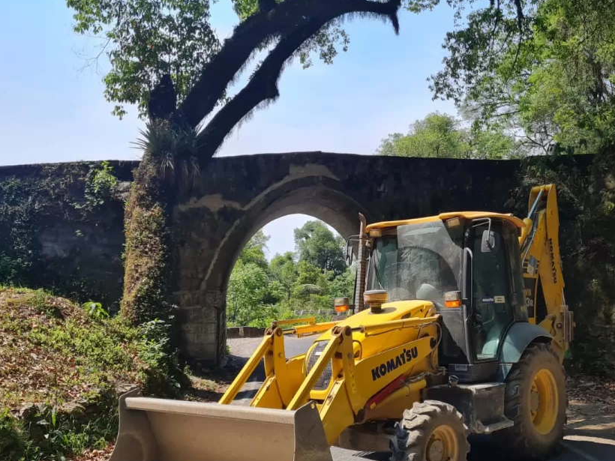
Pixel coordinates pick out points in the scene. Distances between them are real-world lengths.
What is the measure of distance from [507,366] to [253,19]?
1240 cm

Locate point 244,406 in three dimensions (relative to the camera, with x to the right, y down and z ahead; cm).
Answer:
(-44, 122, 463)

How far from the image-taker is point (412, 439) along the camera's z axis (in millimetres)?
4992

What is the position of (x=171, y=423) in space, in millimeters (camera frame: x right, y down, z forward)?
(-1051, 1494, 5224)

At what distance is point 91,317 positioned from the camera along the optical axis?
11802 mm

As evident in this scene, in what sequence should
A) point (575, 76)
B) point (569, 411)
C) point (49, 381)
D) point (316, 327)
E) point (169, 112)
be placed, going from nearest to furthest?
point (316, 327) < point (49, 381) < point (569, 411) < point (169, 112) < point (575, 76)

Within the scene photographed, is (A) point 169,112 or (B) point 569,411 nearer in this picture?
(B) point 569,411

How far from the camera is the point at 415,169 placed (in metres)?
16.1

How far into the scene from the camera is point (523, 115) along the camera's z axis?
31.0 metres

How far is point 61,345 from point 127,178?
6648mm

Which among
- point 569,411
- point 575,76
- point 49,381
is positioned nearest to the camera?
point 49,381

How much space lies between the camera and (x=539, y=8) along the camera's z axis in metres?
16.6

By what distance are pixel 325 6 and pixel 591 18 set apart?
264 inches

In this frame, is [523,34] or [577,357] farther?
[523,34]

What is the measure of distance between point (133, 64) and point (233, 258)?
5.36m

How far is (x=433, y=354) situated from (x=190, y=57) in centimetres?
1239

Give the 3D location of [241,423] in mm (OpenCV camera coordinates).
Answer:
(-464, 1352, 4697)

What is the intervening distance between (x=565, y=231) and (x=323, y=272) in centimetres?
4273

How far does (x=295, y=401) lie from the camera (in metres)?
4.76

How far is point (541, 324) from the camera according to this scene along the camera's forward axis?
7693mm

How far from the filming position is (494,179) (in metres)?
16.1

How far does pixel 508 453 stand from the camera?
648 cm

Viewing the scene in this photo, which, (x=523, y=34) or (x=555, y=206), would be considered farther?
(x=523, y=34)
